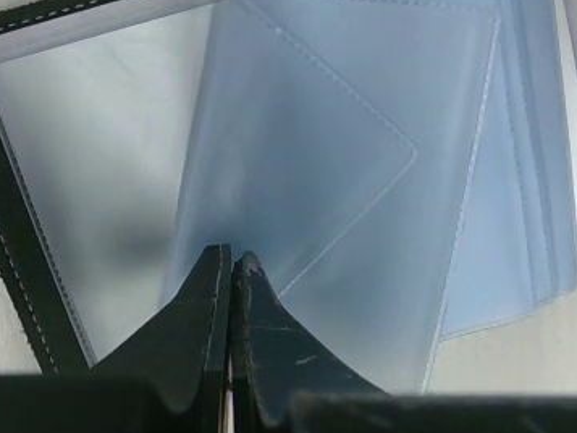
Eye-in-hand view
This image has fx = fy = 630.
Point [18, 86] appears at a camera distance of 0.13 m.
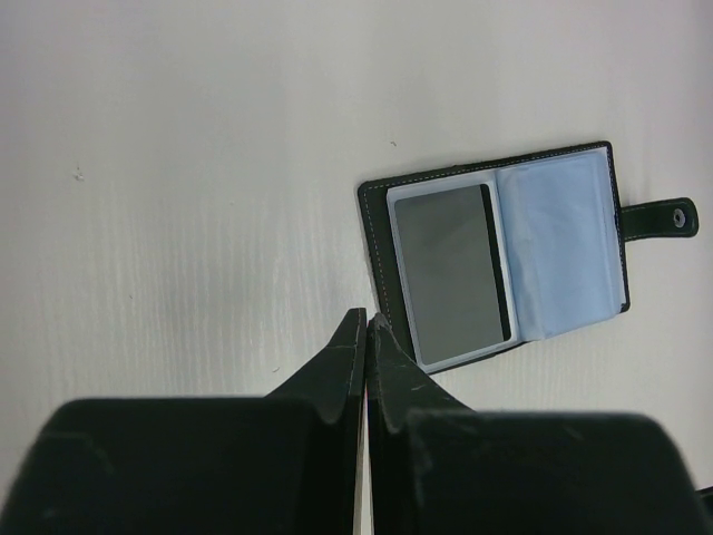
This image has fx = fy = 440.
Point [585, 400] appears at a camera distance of 0.26 m.
